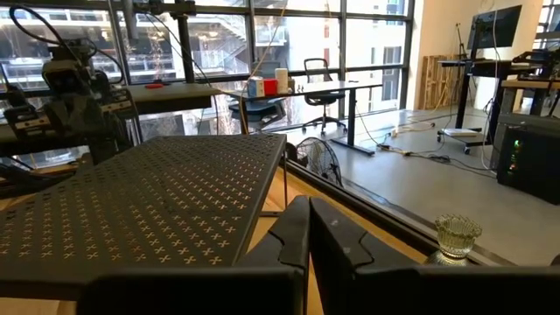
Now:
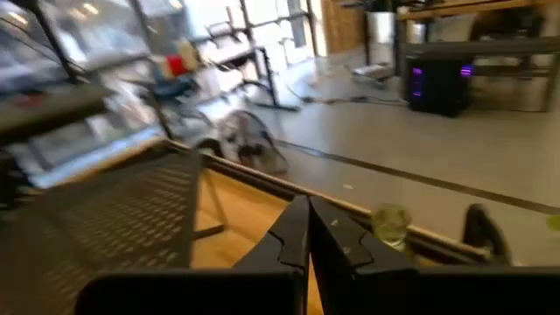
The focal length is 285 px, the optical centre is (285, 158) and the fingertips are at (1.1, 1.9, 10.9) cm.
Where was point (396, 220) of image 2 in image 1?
[460, 229]
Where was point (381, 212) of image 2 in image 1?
[443, 222]
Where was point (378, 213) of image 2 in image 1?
[439, 222]
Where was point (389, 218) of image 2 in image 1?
[451, 227]
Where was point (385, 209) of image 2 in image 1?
[447, 220]
